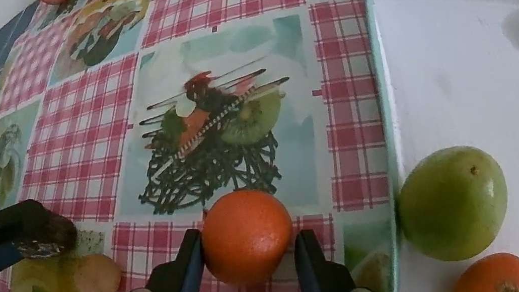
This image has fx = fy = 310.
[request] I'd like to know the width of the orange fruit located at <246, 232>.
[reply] 1.3 in
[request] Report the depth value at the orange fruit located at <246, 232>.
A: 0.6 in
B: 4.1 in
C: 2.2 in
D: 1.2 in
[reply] B
